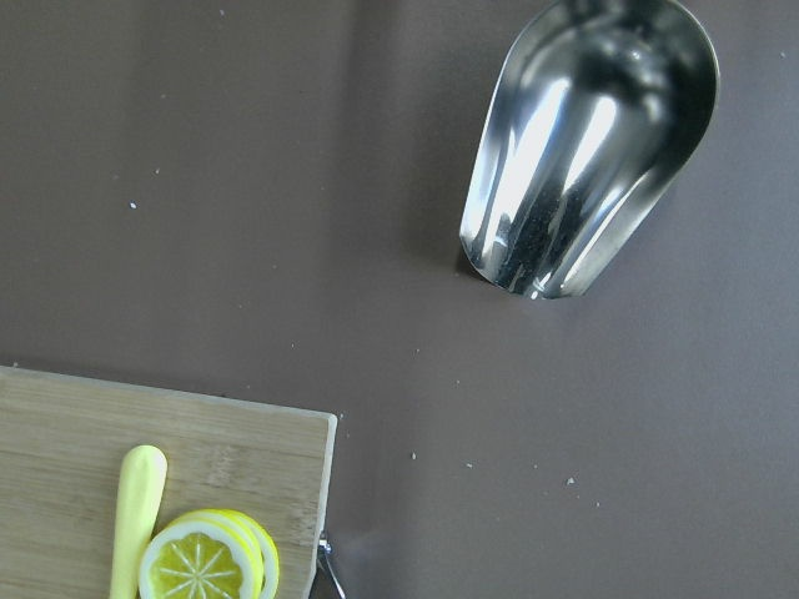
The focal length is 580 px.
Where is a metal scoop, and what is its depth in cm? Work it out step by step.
Position in the image: (603, 102)
Endpoints: (490, 112), (676, 174)
Span in the image = sqrt((676 - 490)^2 + (174 - 112)^2) = 196 px
Physical span: about 9.2 cm
Depth = focal length * physical span / span in the image = 580 * 9.2 / 196 = 27.2 cm
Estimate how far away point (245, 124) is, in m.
0.319
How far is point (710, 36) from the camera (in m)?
0.302
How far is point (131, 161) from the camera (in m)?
0.323
